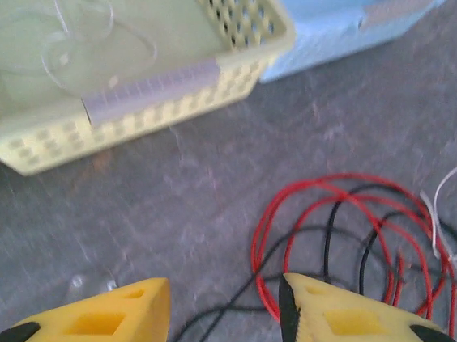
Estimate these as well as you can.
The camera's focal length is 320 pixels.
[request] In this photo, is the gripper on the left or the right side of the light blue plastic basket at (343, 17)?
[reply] left
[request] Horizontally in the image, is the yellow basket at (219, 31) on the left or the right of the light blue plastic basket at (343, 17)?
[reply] left
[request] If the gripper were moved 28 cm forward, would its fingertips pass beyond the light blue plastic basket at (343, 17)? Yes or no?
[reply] Yes.
